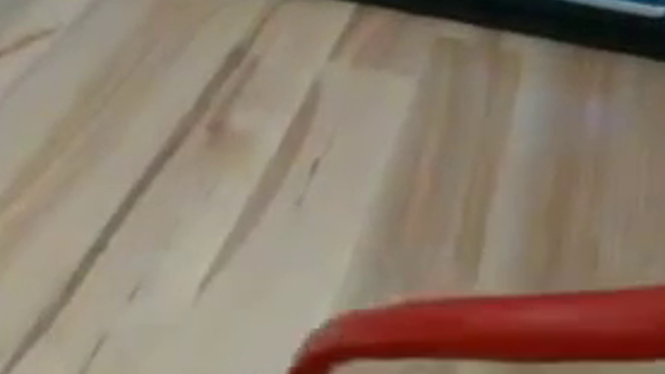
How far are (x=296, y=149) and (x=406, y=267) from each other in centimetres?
7.5

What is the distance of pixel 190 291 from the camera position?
0.839 feet

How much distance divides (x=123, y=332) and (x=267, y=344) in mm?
46

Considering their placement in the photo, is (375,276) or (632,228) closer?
(375,276)

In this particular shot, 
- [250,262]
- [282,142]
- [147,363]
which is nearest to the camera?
[147,363]

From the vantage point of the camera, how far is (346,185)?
306mm

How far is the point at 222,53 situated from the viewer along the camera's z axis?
14.71 inches

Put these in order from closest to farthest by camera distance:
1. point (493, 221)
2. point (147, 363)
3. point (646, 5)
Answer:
point (147, 363), point (493, 221), point (646, 5)

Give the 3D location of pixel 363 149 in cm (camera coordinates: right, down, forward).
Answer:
(1.2, -1.4, 32.5)

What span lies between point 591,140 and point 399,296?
0.13 m

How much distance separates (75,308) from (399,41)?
21.7 cm

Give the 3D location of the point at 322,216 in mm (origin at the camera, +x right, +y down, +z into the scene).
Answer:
(-4, 12, 291)

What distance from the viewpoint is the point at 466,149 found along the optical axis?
1.084ft

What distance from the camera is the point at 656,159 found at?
33.6cm

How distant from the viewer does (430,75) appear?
14.65 inches

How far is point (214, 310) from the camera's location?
0.25 m

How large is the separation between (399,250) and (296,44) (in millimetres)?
144

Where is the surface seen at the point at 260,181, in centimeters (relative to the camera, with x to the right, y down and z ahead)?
(-2.9, -0.2, 30.4)

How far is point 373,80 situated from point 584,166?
99 millimetres

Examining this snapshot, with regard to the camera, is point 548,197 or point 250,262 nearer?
point 250,262

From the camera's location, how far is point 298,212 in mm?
292

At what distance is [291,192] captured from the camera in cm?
30.0

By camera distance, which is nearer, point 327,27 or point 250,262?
point 250,262
